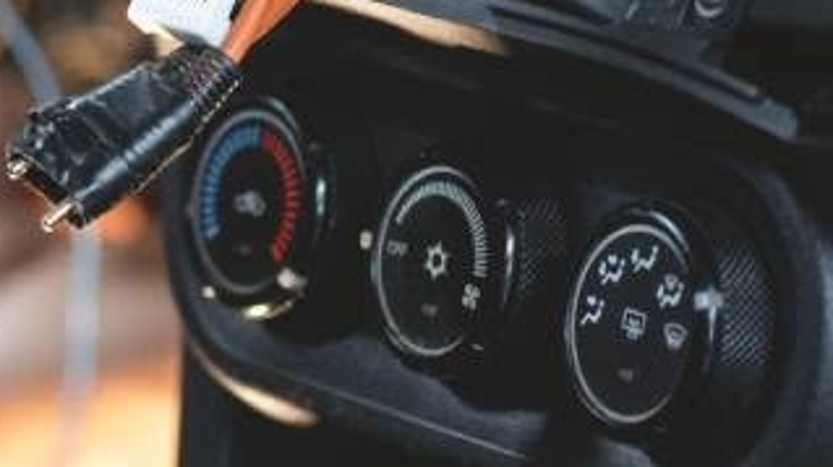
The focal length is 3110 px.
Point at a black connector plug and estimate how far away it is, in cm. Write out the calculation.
Location: (118, 134)
Edges: (32, 186), (233, 61)
Apparent size = √((233 - 32)² + (186 - 61)²) = 237 px
Physical size ≈ 5.3 cm
Distance = focal length · physical size / apparent size = 3110 · 5.3 / 237 = 69.5 cm
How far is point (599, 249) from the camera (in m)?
0.77
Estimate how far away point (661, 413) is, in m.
0.74
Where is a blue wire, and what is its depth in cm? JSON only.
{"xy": [43, 90], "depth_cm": 130.8}
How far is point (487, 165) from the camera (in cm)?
79.4
